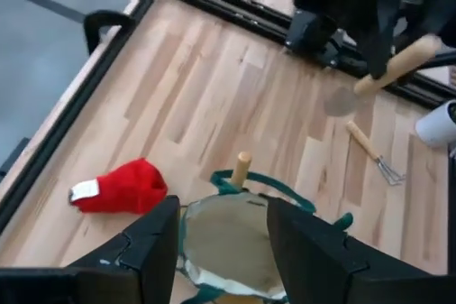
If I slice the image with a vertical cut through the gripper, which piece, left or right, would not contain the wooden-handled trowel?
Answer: Left.
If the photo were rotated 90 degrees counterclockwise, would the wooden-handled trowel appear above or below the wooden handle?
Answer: Above.
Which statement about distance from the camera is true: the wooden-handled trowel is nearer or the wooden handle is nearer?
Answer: The wooden-handled trowel is nearer.
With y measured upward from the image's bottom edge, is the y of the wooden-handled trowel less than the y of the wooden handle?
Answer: No.
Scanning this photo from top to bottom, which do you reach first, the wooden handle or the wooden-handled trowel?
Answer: The wooden-handled trowel.
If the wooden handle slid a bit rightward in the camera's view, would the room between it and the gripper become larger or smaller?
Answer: Larger.
